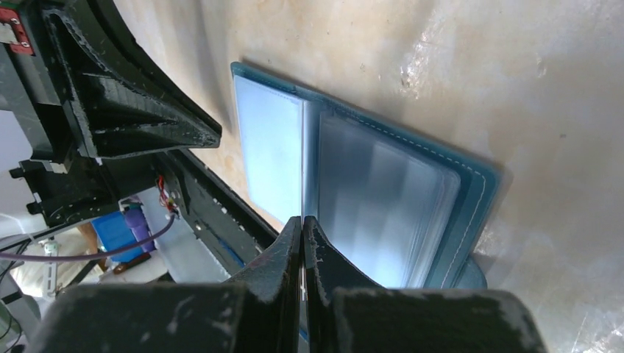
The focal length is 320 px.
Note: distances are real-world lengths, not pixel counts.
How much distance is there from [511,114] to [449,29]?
1.28 inches

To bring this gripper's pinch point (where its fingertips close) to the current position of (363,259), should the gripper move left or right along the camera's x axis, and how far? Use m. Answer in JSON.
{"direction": "right", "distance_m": 0.032}

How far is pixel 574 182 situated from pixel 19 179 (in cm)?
47.9

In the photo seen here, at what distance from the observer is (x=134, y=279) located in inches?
33.75

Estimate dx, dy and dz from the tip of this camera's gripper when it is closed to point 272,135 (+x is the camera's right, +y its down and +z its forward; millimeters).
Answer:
(-19, -45, 33)

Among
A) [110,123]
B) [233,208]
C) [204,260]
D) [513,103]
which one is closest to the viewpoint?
[513,103]

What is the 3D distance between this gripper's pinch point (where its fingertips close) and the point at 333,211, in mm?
31

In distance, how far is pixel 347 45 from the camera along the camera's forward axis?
13.0 cm

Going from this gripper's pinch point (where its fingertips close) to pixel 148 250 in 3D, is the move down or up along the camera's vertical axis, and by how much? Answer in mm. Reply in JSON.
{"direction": "down", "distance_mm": 189}

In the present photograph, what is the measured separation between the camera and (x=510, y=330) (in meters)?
0.030

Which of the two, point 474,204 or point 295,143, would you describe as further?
point 295,143

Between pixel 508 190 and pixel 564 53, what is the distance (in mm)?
43

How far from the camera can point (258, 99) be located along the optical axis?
17.6cm

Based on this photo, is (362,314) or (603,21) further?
(603,21)

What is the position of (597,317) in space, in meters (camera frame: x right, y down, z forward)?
(0.089, 0.044, 0.099)

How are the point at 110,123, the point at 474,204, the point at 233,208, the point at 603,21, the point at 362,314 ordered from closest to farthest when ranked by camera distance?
1. the point at 362,314
2. the point at 603,21
3. the point at 474,204
4. the point at 110,123
5. the point at 233,208

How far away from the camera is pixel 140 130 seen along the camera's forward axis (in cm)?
21.2

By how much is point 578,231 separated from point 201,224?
0.383 m

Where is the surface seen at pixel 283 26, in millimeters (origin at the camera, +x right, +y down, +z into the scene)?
(-14, -74, 155)

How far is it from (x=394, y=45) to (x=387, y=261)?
0.100m

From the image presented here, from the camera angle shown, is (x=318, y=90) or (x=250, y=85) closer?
(x=318, y=90)

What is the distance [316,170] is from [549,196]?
104 mm

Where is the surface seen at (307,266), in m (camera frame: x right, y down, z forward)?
(-0.001, 0.025, 0.090)

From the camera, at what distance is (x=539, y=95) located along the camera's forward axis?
0.087 metres

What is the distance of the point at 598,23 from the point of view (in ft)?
0.241

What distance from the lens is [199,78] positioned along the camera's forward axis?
25.3cm

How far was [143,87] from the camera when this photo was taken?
18.5 centimetres
